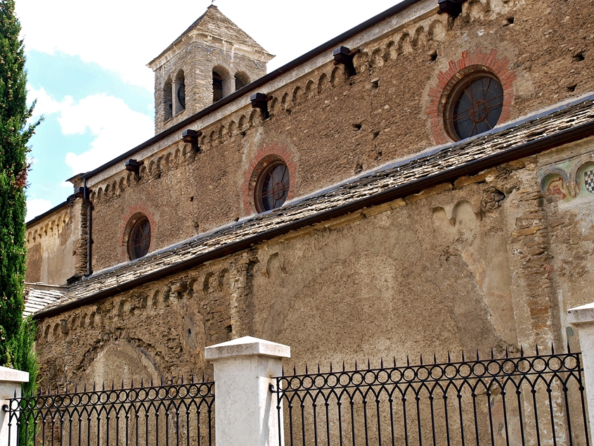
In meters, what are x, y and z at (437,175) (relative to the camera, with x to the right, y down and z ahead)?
(1.66, -0.56, 9.19)

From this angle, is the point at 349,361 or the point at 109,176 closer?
the point at 349,361

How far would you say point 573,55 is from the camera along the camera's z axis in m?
10.3

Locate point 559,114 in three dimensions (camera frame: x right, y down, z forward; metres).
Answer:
(3.22, -1.33, 9.59)

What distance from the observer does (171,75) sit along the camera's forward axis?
24.8m

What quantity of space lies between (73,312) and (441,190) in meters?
8.39

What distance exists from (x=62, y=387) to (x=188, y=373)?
156 inches

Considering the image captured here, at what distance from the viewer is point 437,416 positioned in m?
8.89

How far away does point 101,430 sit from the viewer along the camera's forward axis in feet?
42.8

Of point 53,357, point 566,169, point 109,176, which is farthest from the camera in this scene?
point 109,176

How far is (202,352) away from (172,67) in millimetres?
15052

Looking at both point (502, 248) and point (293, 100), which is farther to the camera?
point (293, 100)

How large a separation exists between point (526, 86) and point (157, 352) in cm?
709

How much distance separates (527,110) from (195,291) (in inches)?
224

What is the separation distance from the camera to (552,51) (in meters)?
10.5

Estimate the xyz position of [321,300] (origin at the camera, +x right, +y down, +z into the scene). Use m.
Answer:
(0.33, 1.05, 10.50)

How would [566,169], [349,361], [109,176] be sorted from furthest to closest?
[109,176]
[349,361]
[566,169]

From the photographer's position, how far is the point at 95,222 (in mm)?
18658

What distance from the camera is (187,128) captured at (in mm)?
16089

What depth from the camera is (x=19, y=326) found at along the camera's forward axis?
11.4 meters

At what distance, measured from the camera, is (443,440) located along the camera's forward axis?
345 inches

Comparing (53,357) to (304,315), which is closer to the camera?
(304,315)

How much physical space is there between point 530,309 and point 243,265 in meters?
4.66
